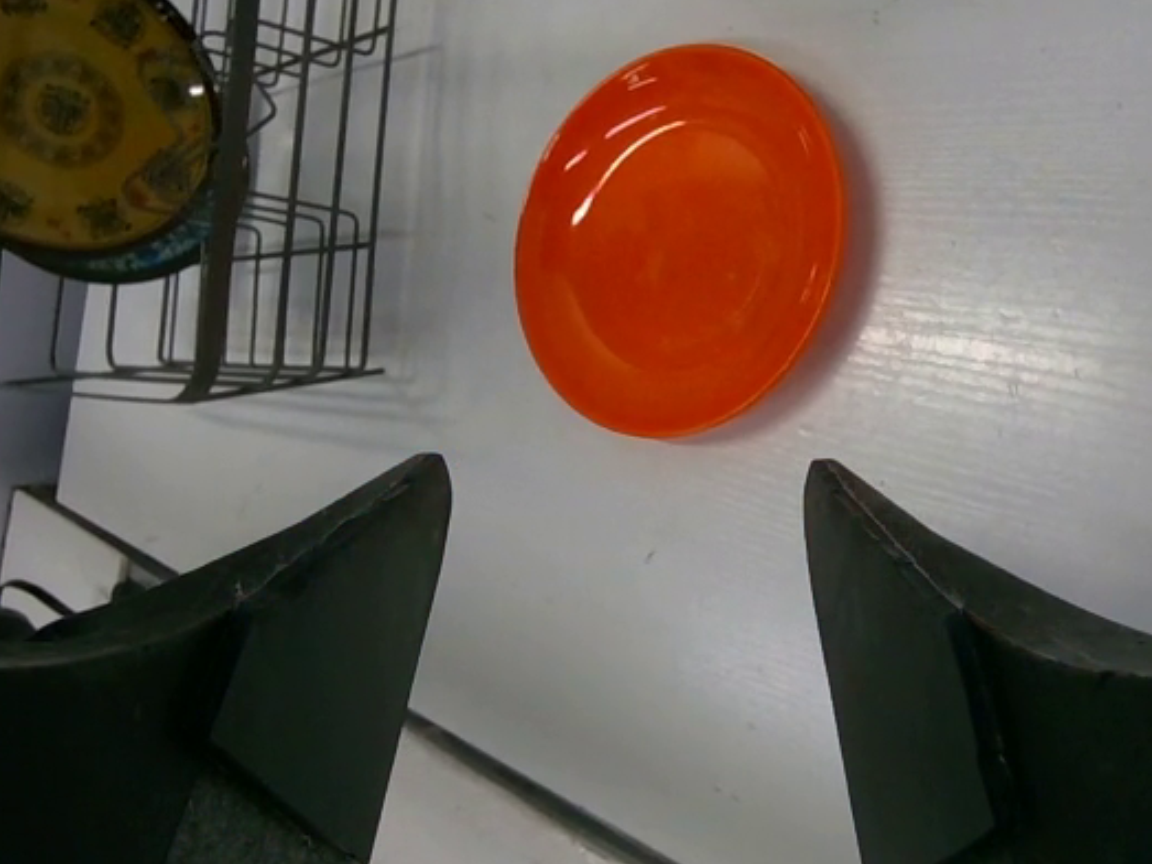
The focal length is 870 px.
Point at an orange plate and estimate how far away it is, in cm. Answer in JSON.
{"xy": [677, 252], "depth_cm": 33.7}
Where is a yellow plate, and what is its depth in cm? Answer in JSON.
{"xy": [75, 111], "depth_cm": 43.2}
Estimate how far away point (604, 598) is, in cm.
35.2
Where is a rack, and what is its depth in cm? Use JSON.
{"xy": [272, 314], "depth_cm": 50.6}
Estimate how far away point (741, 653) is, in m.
0.314
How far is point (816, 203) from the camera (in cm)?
29.6
